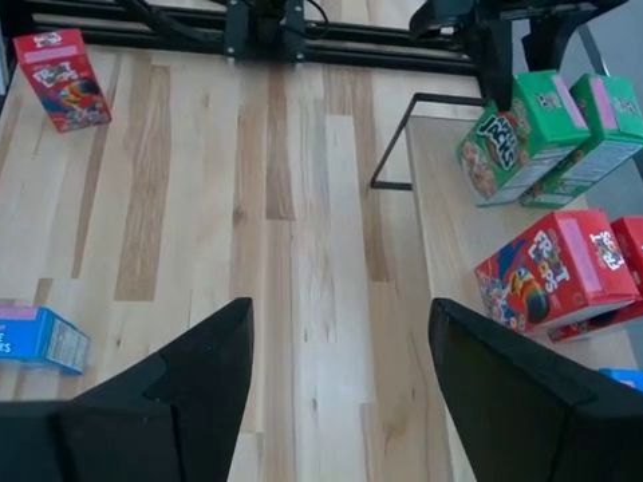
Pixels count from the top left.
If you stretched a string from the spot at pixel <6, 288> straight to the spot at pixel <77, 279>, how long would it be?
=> About 77mm.
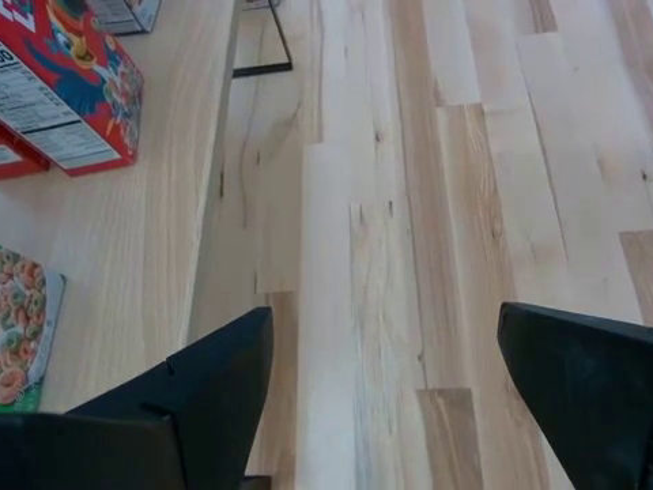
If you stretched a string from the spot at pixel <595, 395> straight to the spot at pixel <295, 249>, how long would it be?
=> About 329mm.
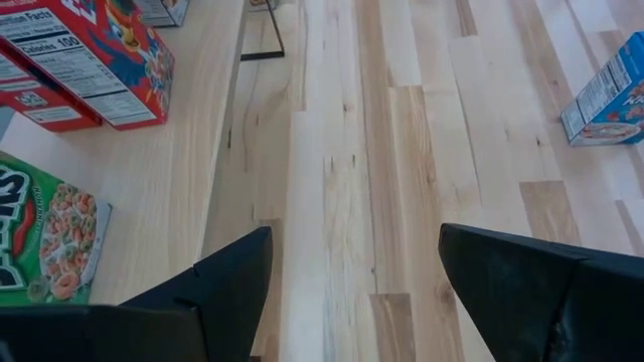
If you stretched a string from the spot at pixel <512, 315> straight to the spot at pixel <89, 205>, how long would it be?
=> About 244mm.
